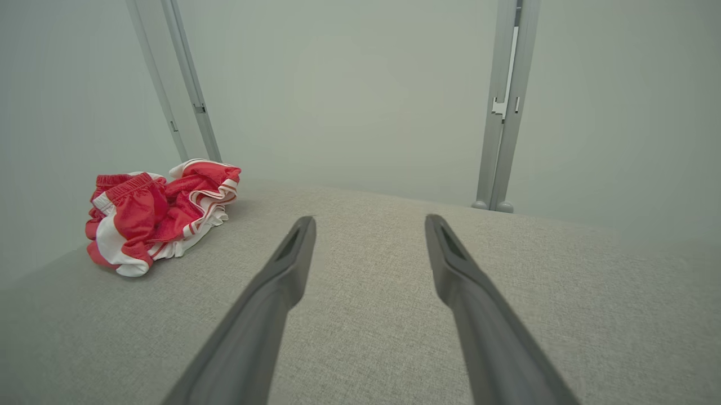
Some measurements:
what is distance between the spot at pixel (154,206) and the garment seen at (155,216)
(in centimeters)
Around 1.4cm
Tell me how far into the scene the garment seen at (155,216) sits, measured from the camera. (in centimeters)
Around 34.3cm
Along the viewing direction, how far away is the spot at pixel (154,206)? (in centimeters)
Around 34.7cm
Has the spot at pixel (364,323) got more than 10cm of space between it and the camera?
Yes
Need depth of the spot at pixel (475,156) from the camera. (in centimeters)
Around 64.0cm
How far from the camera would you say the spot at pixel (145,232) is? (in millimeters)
Around 321mm
